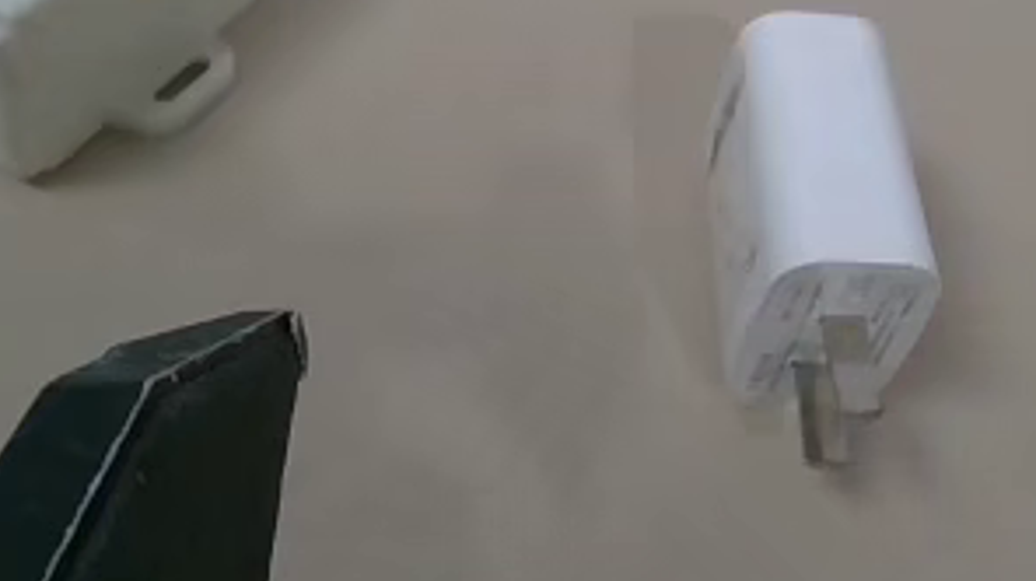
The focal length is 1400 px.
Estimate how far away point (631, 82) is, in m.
0.250
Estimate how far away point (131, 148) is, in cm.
21.8
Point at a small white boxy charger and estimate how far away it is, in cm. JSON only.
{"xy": [824, 264], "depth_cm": 18.1}
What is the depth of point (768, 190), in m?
0.191
